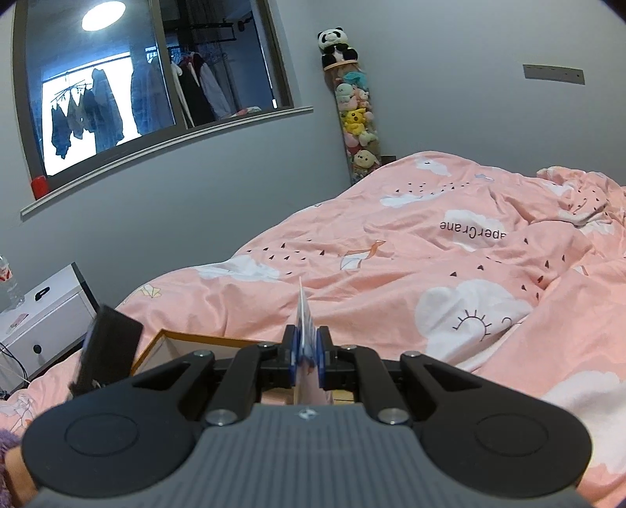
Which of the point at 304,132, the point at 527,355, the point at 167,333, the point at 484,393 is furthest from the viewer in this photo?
the point at 304,132

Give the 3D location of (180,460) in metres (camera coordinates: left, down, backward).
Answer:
(0.024, 0.036, -0.041)

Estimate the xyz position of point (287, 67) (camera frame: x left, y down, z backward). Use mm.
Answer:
(156, -1442, -1804)

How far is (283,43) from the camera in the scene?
171.2cm

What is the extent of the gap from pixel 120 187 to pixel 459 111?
210.2 cm

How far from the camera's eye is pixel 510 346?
0.240 m

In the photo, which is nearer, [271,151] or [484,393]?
[484,393]

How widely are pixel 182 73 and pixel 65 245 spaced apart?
1.668 m

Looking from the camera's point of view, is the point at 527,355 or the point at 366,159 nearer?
the point at 527,355

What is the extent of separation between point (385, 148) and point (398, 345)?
84.07 inches

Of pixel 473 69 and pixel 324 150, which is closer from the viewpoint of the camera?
pixel 473 69

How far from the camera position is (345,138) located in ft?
7.147

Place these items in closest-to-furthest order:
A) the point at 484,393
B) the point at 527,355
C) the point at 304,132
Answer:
the point at 484,393 < the point at 527,355 < the point at 304,132

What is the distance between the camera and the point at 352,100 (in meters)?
1.954

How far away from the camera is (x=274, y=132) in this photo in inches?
70.02

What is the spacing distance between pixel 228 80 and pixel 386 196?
7.007 feet

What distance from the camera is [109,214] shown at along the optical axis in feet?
3.792

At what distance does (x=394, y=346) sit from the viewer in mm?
368

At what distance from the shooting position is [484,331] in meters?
0.297

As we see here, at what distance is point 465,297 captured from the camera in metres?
0.336

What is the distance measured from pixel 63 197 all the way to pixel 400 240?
4.601 feet

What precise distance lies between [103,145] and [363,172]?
201.3 cm

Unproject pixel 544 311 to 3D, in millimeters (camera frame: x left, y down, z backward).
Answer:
(-288, 60, -266)
